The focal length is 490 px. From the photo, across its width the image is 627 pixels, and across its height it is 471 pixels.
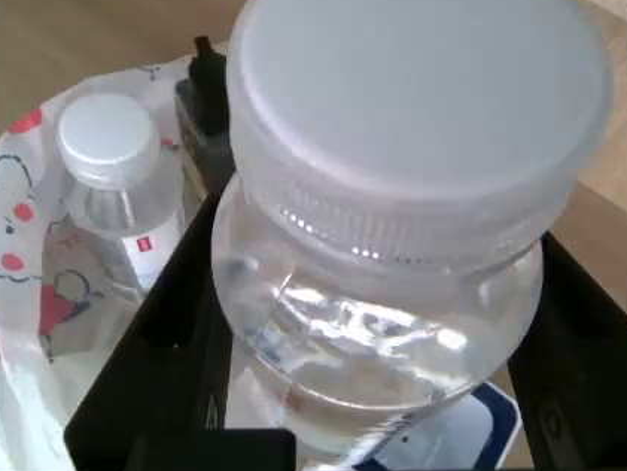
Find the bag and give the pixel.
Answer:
(34, 297)

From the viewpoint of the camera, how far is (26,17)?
1.328 feet

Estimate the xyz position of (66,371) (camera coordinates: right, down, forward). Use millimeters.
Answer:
(-132, 73, 261)

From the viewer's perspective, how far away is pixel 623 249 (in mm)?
426

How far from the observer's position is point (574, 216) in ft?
1.430

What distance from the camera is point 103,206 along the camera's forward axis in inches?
9.06

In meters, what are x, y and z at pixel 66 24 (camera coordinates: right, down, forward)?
(-0.214, -0.183, 0.410)

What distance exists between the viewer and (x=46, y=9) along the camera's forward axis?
0.412m

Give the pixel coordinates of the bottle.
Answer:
(383,252)

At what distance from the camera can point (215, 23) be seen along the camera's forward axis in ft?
1.464

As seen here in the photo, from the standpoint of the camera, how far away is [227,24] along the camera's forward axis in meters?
0.450

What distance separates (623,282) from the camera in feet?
1.363
